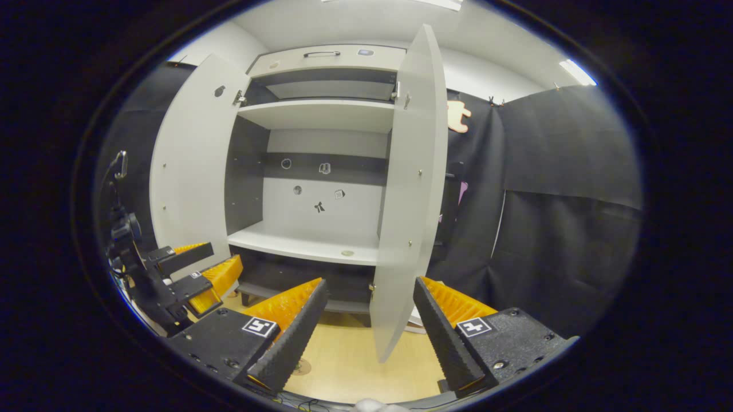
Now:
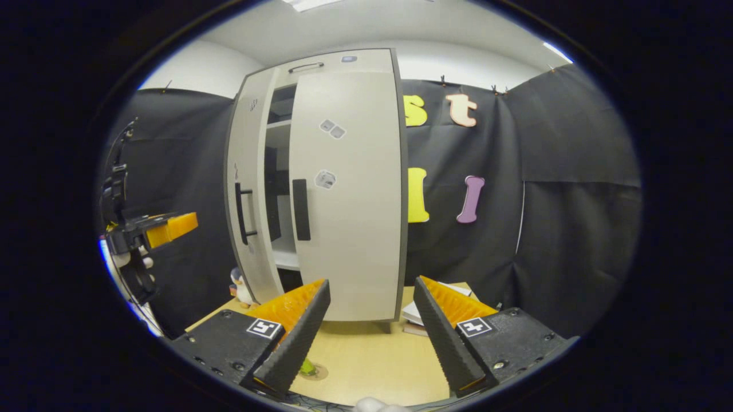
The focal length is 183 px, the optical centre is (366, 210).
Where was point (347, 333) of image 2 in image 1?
[325, 326]
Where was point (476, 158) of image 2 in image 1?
[463, 163]
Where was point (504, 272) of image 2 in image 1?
[479, 274]
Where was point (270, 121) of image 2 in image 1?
[267, 102]
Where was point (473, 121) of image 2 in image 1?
[465, 128]
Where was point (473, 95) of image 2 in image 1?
[469, 104]
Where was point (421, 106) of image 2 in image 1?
hidden
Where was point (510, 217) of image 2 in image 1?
[489, 223]
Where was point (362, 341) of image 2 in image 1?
[340, 335]
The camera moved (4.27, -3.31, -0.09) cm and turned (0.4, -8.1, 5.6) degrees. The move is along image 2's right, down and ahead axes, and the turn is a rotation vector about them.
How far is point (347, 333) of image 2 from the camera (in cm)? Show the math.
Same point in image 1: (325, 326)
Lens distortion: too large to triangulate
Depth by eye ≈ 52.5 cm
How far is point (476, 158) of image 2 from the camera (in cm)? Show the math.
Same point in image 1: (463, 163)
Lens distortion: too large to triangulate
Depth by eye ≈ 82.0 cm
